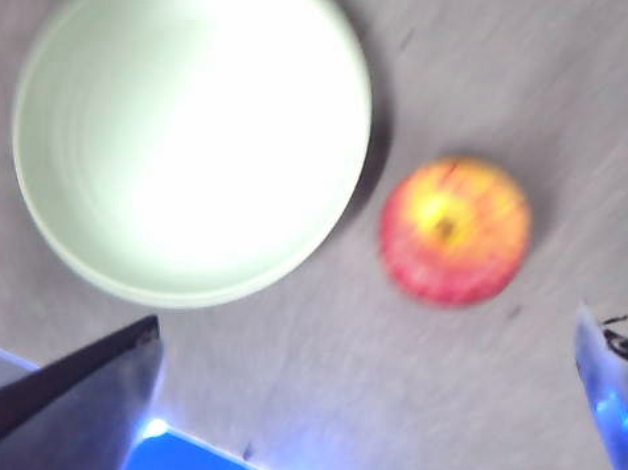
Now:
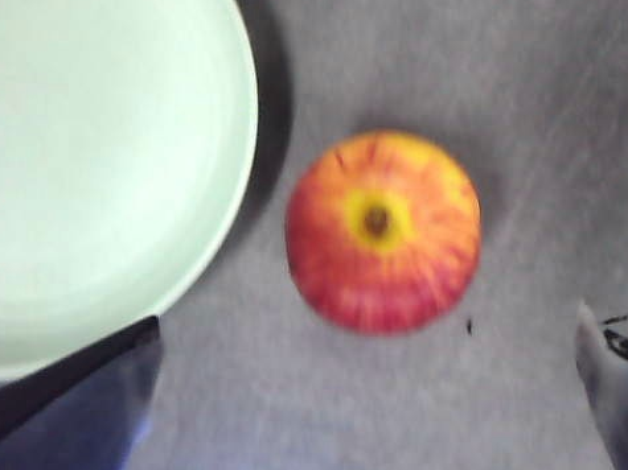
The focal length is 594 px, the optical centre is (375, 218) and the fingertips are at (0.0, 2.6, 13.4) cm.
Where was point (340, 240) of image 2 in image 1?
[417, 238]
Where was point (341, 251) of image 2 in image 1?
[417, 245]
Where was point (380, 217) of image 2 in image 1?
[448, 224]
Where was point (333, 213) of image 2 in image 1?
[414, 217]
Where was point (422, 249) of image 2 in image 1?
[476, 249]
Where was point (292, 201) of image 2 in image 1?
[386, 204]
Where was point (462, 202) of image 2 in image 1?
[510, 219]
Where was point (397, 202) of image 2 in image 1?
[461, 215]
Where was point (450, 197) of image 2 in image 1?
[501, 214]
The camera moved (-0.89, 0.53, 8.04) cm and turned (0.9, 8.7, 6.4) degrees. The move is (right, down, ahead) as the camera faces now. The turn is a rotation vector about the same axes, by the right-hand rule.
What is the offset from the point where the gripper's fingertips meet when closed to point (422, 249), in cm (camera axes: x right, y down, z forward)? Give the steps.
In image 1: (476, 249)
Lens distortion: small
Corrected for the turn = (476, 249) rotated by (-0.9, -8.7, -6.4) degrees = (388, 252)
Parallax in x = 388 − 422 = -34 px
Pixels from centre = 388 − 375 = 13 px
Depth = (focal length × move right − pixels from centre × move ahead) / parallax = (594 × (-0.89) − 13 × 8.04) / (-34) = (-528.66 − 104.52) / (-34) = -633.18 / (-34) = 18.6 cm
Right of the camera = (x − centre x) × depth / focal length = (422 − 375) × 18.6 / 594 = 1.5 cm
Down from the camera = (y − centre y) × depth / focal length = (249 − 218) × 18.6 / 594 = 1.0 cm
From the fingertips = (right, down, depth) − fingertips = (1.5, 1.0, 18.6) − (0.0, 2.6, 13.4) = (1.5, -1.6, 5.2) cm
Is that point where the fingertips would close? no
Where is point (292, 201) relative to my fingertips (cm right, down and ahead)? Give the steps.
In image 1: (386, 204)
Lens distortion: small
Corrected for the turn = (386, 204) rotated by (-0.9, -8.7, -6.4) degrees = (294, 217)
Parallax in y = 217 − 201 = 16 px
Pixels from centre = 217 − 218 = -1 px
Depth = (focal length × move down − pixels from centre × move ahead) / parallax = (594 × 0.53 − (-1) × 8.04) / 16 = (314.82 − (-8.04)) / 16 = 322.86 / 16 = 20.2 cm
Right of the camera = (x − centre x) × depth / focal length = (292 − 375) × 20.2 / 594 = -2.8 cm
Down from the camera = (y − centre y) × depth / focal length = (201 − 218) × 20.2 / 594 = -0.6 cm
From the fingertips = (right, down, depth) − fingertips = (-2.8, -0.6, 20.2) − (0.0, 2.6, 13.4) = (-2.8, -3.2, 6.8) cm
Is that point where the fingertips would close? no
